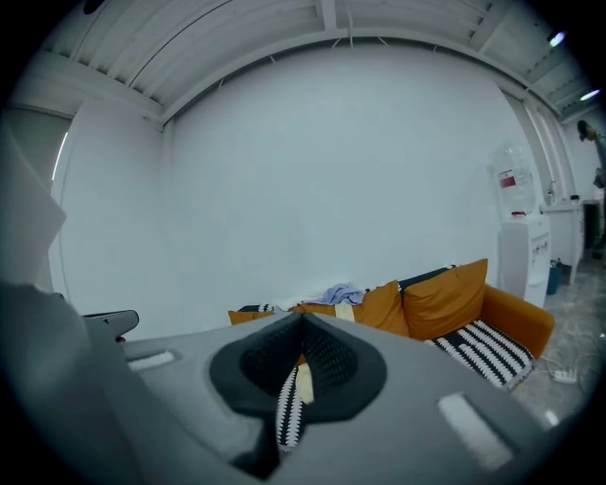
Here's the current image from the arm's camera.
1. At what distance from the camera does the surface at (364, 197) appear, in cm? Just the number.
77.6
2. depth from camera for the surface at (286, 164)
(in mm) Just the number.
848
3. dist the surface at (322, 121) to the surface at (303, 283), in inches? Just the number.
41.6
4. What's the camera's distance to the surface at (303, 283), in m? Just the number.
0.882
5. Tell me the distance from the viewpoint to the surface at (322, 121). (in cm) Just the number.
78.4
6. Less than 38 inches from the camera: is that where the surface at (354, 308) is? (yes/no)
Yes.
